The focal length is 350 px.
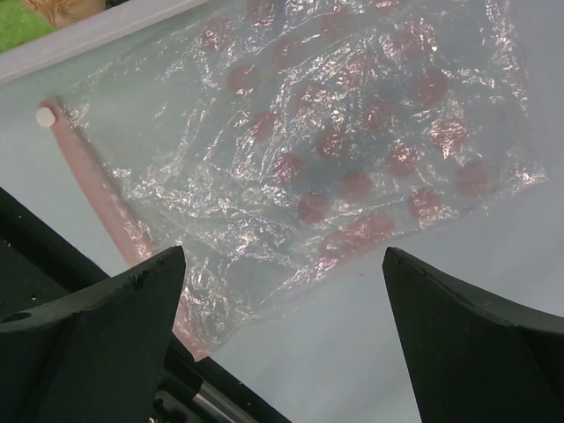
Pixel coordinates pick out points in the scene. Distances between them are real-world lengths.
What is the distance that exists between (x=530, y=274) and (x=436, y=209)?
103mm

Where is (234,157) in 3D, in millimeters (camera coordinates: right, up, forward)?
(-42, 45, 291)

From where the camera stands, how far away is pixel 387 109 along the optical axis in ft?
0.904

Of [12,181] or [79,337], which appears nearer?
[79,337]

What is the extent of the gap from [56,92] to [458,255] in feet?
1.226

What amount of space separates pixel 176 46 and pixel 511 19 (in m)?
0.258

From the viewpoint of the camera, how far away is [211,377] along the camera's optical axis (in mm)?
358

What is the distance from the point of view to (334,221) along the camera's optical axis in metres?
0.298

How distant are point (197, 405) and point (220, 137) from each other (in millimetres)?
270

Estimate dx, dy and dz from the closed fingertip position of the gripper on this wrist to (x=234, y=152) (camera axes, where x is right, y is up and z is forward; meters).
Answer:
(-0.041, 0.066, 0.141)

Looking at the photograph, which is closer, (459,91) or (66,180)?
(459,91)

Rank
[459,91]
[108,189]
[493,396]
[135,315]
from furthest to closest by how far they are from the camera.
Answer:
[108,189] > [459,91] > [135,315] > [493,396]

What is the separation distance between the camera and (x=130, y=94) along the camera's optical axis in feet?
0.939

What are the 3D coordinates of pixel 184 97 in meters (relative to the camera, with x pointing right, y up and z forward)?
(-0.083, 0.093, 0.283)

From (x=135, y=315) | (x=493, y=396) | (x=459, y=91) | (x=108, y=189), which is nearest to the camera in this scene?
(x=493, y=396)

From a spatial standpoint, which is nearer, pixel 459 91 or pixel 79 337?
pixel 79 337

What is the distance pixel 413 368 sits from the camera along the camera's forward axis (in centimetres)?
11.5

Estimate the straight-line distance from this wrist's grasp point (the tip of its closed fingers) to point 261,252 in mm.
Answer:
162

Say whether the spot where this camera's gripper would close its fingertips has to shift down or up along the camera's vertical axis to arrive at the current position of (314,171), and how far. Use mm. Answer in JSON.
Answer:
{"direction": "up", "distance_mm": 50}

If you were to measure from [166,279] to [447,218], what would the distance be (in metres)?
0.246

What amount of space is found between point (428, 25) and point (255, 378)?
13.70 inches

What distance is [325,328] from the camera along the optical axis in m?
0.320

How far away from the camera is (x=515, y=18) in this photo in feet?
0.834

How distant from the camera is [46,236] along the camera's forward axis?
0.332 metres

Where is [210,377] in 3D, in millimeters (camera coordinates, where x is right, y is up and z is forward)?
(-79, -177, 358)

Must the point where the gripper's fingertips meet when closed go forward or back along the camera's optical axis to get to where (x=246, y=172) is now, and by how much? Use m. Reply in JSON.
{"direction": "forward", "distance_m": 0.144}

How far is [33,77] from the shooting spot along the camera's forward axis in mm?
287
